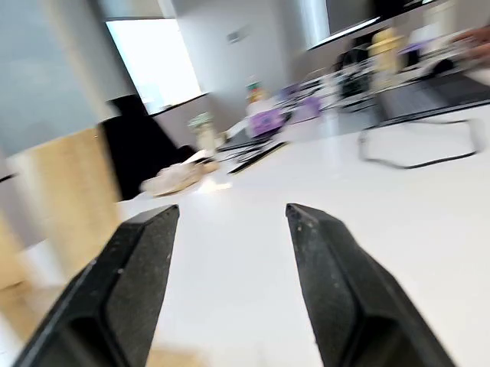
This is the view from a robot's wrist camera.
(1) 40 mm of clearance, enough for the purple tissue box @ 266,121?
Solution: Nope.
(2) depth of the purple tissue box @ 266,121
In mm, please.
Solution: 837
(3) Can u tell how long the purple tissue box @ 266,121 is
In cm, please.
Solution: 12.3
